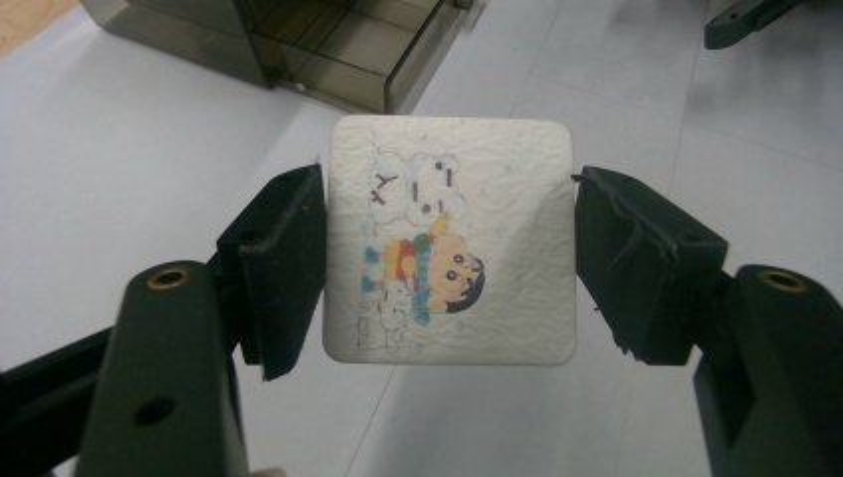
Suppose we store range-from-camera for the tile at pixel (x=621, y=44) and the small white card at pixel (x=452, y=283). Which gets the maximum of the two ranges, the small white card at pixel (x=452, y=283) or the tile at pixel (x=621, y=44)?
Answer:
the tile
Ranking the objects by how close they appear to the image's bottom edge, closest first, does the tile at pixel (x=621, y=44) rank above the small white card at pixel (x=452, y=283)?
Answer:
no
If you stood behind the camera looking the way it points, which hand would be on the side of the tile at pixel (x=621, y=44): right or left?
Answer:
right
Is it true that the tile at pixel (x=621, y=44) is anywhere but the left half of the image?
Answer:
yes
